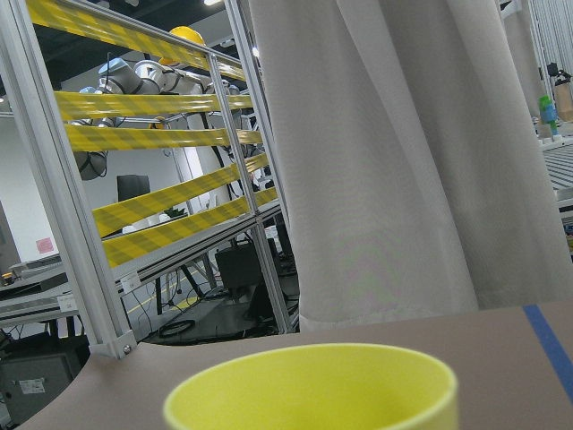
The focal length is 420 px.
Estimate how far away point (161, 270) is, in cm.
150.3
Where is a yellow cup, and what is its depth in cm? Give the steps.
Position in the image: (329, 385)
Opposite edges: (176, 387), (457, 387)
Apparent span = 457 - 176 = 281 px
Actual span ≈ 9.1 cm
Depth = focal length × actual span / apparent span = 420 × 9.1 / 281 = 13.6 cm
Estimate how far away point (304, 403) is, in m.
0.149
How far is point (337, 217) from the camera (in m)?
0.938
